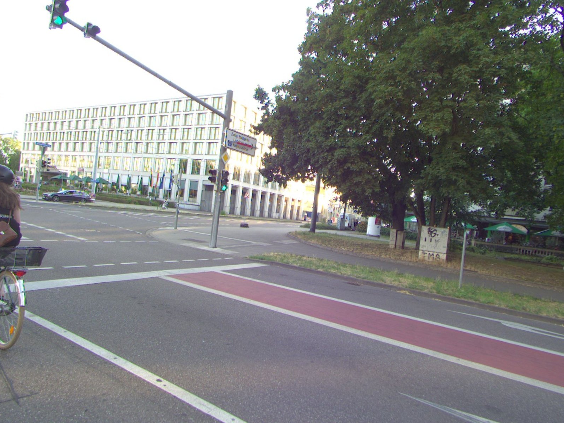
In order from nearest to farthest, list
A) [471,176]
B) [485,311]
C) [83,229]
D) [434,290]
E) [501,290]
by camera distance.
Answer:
[485,311] < [434,290] < [501,290] < [471,176] < [83,229]

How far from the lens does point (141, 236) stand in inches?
636

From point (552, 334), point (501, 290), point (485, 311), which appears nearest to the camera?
point (552, 334)

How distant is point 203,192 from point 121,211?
137 feet

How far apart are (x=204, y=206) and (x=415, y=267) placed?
59760mm

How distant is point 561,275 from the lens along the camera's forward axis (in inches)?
584

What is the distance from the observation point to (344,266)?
12.7 metres

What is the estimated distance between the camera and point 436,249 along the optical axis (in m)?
15.7

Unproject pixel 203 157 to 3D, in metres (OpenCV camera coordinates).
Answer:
(-15.95, -10.51, 70.41)

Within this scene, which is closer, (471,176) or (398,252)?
(471,176)

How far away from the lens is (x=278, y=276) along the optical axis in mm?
9691

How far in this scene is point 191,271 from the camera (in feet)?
28.5

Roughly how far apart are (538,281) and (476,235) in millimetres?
28519

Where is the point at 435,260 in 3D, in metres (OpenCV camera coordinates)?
(6.83, 2.10, 15.68)

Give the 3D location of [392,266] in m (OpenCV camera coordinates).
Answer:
(4.59, 2.20, 14.53)

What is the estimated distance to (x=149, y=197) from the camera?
73.1 m

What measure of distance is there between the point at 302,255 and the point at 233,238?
17.4 ft

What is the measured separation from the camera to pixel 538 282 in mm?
13301

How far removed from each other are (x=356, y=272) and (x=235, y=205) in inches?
2544

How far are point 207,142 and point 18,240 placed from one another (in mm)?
69180

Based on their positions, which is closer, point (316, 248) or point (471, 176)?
point (471, 176)

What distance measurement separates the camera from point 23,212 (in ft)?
11.6

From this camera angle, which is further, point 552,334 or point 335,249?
point 335,249
